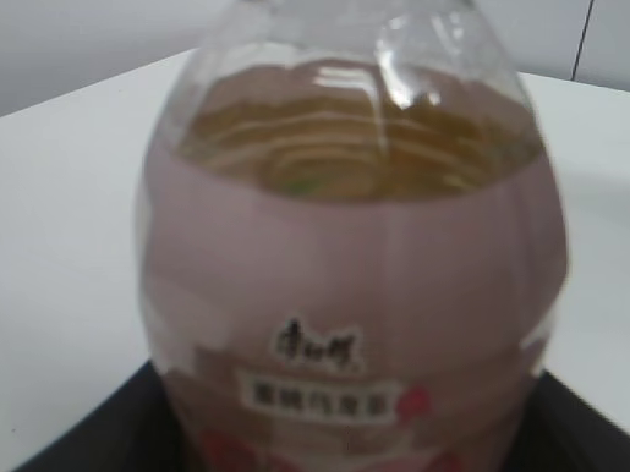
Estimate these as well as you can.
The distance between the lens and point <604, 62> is 20.6 inches.
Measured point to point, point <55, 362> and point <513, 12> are 19.0 inches apart.
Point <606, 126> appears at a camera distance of 17.8 inches.
